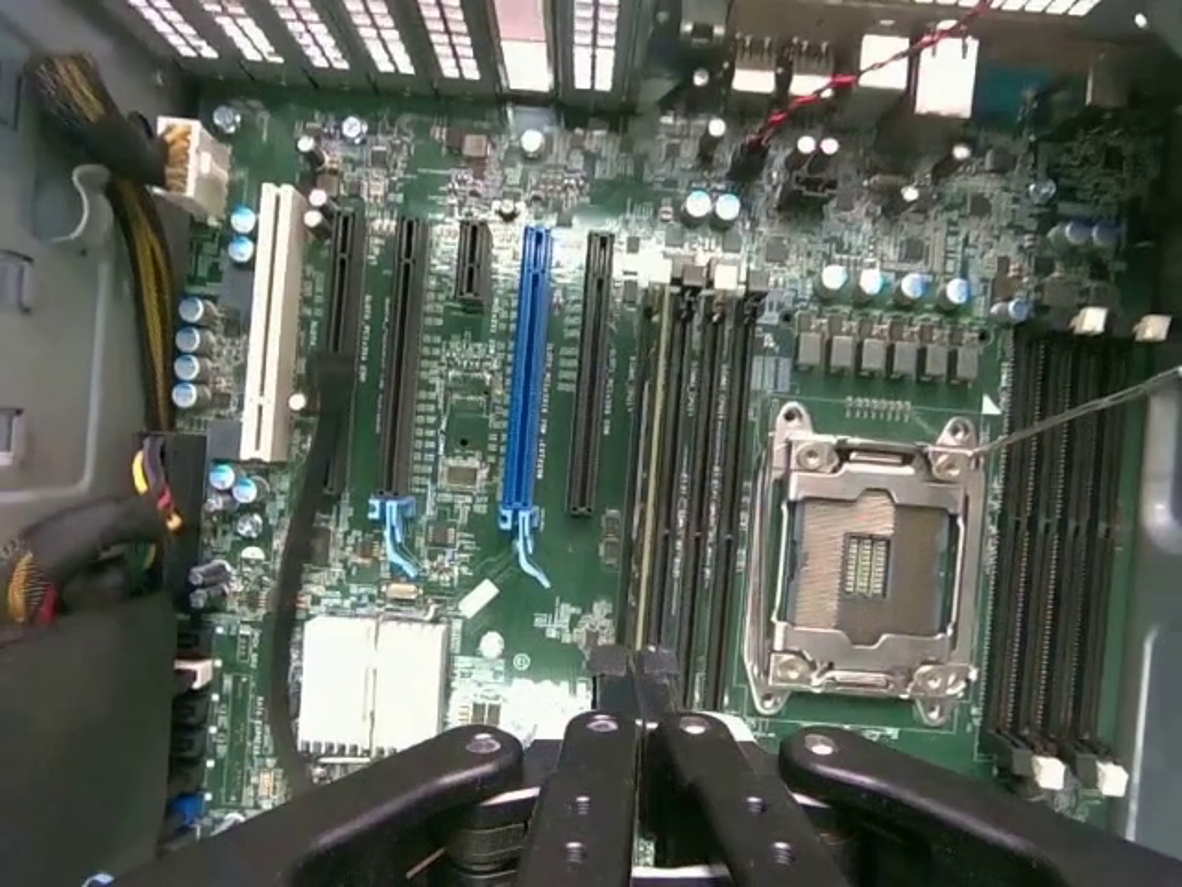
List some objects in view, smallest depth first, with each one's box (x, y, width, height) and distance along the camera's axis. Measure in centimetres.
white PCI slot: [240, 183, 68, 279], 22.4 cm
cylindrical capacitor: [296, 135, 31, 37], 22.7 cm
cylindrical capacitor: [698, 116, 30, 47], 22.9 cm
cylindrical capacitor: [172, 383, 40, 27], 23.0 cm
cylindrical capacitor: [174, 325, 42, 32], 23.0 cm
cylindrical capacitor: [227, 235, 28, 29], 23.0 cm
cylindrical capacitor: [174, 353, 38, 30], 23.0 cm
black PCIe slot: [380, 218, 50, 277], 23.1 cm
blue PCIe slot: [499, 225, 53, 363], 23.1 cm
cylindrical capacitor: [711, 194, 31, 35], 23.3 cm
cylindrical capacitor: [681, 188, 32, 37], 23.3 cm
cylindrical capacitor: [894, 272, 37, 37], 23.3 cm
cylindrical capacitor: [814, 264, 36, 37], 23.3 cm
black RAM slot: [454, 220, 39, 92], 23.4 cm
cylindrical capacitor: [936, 277, 35, 35], 23.4 cm
black PCIe slot: [318, 209, 48, 288], 23.5 cm
black PCIe slot: [676, 296, 50, 412], 23.5 cm
black PCIe slot: [567, 233, 48, 284], 23.6 cm
silver CPU socket: [744, 403, 240, 321], 24.0 cm

